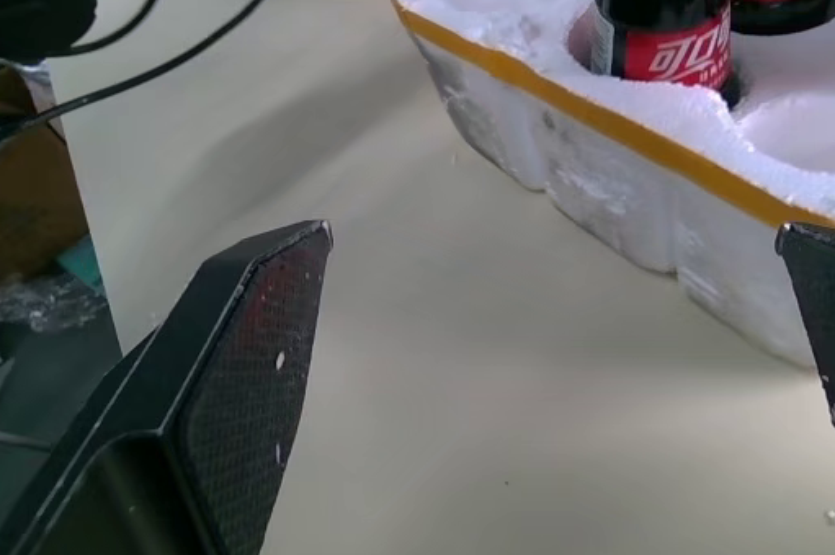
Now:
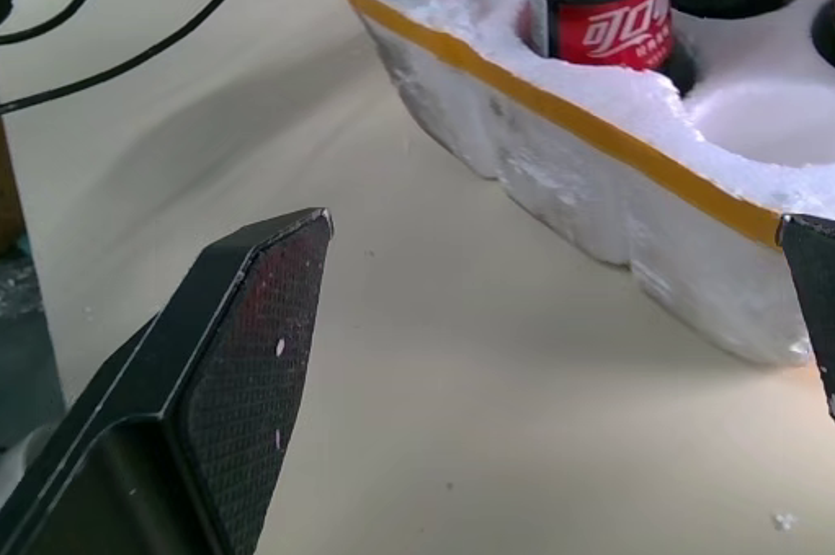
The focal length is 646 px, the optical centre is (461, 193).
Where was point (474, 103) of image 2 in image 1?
[525, 118]
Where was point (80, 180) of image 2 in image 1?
[138, 195]
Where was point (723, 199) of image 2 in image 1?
[774, 206]
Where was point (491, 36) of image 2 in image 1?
[544, 54]
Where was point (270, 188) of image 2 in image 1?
[321, 202]
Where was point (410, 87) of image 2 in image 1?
[460, 103]
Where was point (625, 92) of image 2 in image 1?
[676, 106]
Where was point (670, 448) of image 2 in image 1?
[721, 449]
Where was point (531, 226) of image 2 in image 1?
[578, 236]
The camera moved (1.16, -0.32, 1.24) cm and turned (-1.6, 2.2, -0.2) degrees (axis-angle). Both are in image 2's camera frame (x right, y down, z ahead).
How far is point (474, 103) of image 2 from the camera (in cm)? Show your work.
Match in image 1: (525, 118)
Lens distortion: small
Without the rotation = (525, 118) rotated by (1.6, -2.2, 0.2) degrees = (501, 100)
Parallax in x = 501 - 474 = 27 px
Pixels from centre = 501 - 461 = 40 px
Depth = (focal length * move right - pixels from centre * move ahead) / parallax = (646 * 1.16 - 40 * 1.24) / 27 = (749.36 - 49.6) / 27 = 699.76 / 27 = 25.9 cm
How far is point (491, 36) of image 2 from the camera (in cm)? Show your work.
Match in image 1: (544, 54)
Lens distortion: small
Without the rotation = (544, 54) rotated by (1.6, -2.2, 0.2) degrees = (520, 36)
Parallax in x = 520 - 491 = 29 px
Pixels from centre = 520 - 461 = 59 px
Depth = (focal length * move right - pixels from centre * move ahead) / parallax = (646 * 1.16 - 59 * 1.24) / 29 = (749.36 - 73.16) / 29 = 676.2 / 29 = 23.3 cm
